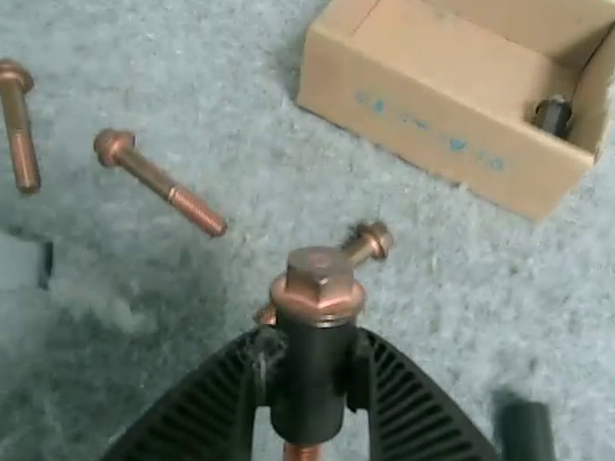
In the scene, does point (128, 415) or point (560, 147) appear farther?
point (560, 147)

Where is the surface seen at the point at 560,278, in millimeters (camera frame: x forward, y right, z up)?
(255, 129, -25)

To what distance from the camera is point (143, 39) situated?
314 millimetres

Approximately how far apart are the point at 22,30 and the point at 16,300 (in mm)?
173

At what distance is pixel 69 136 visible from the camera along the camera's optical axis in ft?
0.876

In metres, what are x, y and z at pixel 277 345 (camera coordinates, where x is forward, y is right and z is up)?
(0.113, -0.007, -0.025)

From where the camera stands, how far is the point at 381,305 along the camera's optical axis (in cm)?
23.5

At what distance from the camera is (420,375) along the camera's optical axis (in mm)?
104

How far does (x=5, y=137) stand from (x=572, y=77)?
34.5cm

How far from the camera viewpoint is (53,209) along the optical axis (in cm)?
24.3

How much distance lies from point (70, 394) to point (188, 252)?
7.4cm

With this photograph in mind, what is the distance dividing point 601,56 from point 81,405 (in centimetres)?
34.2

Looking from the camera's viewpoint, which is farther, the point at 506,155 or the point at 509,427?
the point at 506,155

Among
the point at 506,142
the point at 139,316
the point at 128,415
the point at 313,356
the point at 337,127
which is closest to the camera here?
the point at 313,356

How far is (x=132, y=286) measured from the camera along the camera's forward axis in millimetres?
226

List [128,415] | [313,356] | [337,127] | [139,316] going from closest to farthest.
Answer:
[313,356] → [128,415] → [139,316] → [337,127]

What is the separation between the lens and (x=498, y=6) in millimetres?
346

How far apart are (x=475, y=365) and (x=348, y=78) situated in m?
0.152

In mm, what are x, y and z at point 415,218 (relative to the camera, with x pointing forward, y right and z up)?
(265, 57, 6)

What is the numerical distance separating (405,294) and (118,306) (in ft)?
0.416

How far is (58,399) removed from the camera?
0.648 feet

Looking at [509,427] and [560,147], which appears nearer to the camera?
[509,427]

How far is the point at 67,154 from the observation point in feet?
0.854
